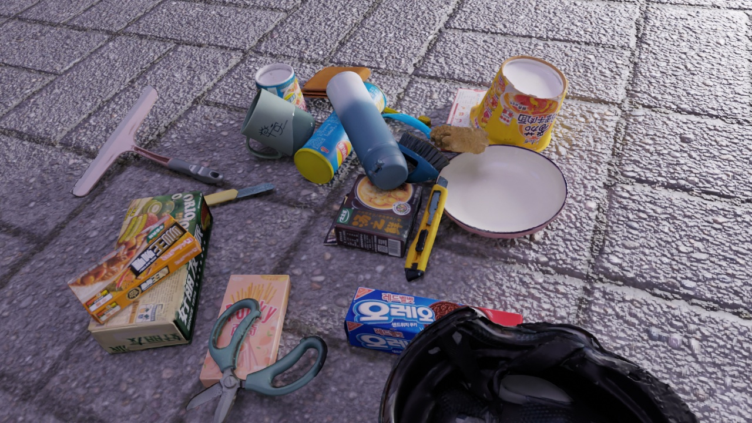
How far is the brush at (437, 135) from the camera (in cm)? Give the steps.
Opposite edges: (382, 116), (487, 137)
Physical size across the line of sight ≈ 17.8 cm
Size in the image = √((487 - 382)² + (137 - 116)²) = 107 px
Focal length ≈ 540 px
Distance from the camera = focal length × physical size / size in the image = 540 × 17.8 / 107 = 89.8 cm
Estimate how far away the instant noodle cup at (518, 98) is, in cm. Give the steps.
Opposite edges: (533, 56), (502, 144)
Physical size across the line of sight ≈ 15.0 cm
Size in the image = √((533 - 502)² + (144 - 56)²) = 93 px
Distance from the camera = focal length × physical size / size in the image = 540 × 15.0 / 93 = 87.1 cm
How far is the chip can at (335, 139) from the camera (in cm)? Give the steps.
Opposite edges: (380, 89), (303, 176)
Physical size across the line of sight ≈ 20.1 cm
Size in the image = √((380 - 303)² + (176 - 89)²) = 116 px
Distance from the camera = focal length × physical size / size in the image = 540 × 20.1 / 116 = 93.6 cm
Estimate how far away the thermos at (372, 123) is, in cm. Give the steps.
Opposite edges: (338, 73), (396, 187)
Physical size across the line of sight ≈ 19.9 cm
Size in the image = √((396 - 338)² + (187 - 73)²) = 128 px
Distance from the camera = focal length × physical size / size in the image = 540 × 19.9 / 128 = 84.0 cm
